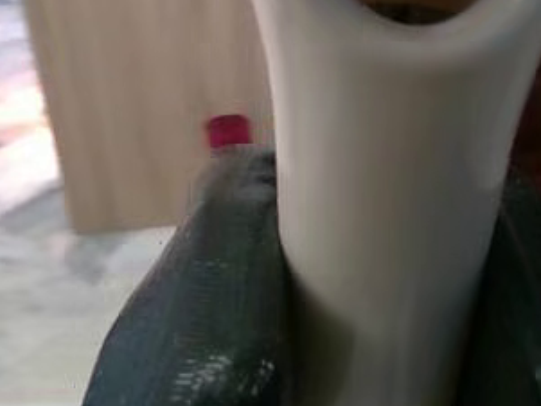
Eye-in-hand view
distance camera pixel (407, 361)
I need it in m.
0.073 meters
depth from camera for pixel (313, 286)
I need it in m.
0.068 meters
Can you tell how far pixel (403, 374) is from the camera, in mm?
75 millimeters
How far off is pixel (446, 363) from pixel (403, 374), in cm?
0.5 centimeters
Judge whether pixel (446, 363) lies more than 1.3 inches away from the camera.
Yes
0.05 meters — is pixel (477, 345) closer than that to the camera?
No
